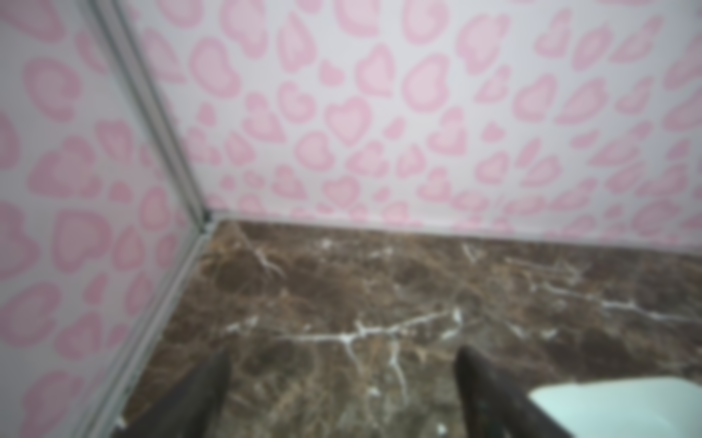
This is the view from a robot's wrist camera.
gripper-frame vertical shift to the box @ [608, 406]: down: 238 millimeters
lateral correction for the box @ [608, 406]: right
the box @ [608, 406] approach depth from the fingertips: 107 millimeters
